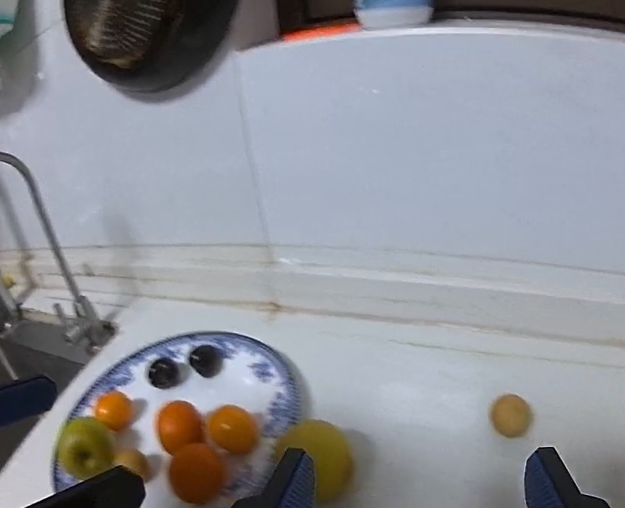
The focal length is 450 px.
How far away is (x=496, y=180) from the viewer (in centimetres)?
31.1

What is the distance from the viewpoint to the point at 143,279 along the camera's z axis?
1.714ft

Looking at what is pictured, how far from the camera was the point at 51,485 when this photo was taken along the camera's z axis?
29.2cm

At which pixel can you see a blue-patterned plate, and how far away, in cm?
(268, 374), 34.7 cm

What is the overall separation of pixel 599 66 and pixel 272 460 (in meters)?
0.34

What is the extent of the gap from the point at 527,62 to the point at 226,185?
0.916ft

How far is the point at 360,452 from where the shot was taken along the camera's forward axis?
274mm

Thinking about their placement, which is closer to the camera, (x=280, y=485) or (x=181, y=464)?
(x=280, y=485)

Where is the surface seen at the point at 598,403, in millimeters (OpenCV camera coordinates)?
(202, 103, 260)

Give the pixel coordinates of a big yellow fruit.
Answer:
(320,461)

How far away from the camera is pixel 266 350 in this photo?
369 millimetres

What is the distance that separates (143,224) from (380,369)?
0.32 meters

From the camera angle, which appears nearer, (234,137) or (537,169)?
(537,169)

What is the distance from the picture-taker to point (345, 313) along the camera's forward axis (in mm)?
411

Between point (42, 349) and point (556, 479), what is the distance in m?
0.61

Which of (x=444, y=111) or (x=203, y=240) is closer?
(x=444, y=111)

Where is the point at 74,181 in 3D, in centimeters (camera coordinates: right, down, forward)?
(-30.9, -10.3, 51.7)

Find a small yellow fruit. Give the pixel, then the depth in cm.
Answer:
(510, 415), 25.1 cm

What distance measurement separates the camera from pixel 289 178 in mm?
388

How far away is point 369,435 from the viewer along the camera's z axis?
0.28 metres

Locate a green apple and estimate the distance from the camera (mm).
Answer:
(84,447), 275 mm
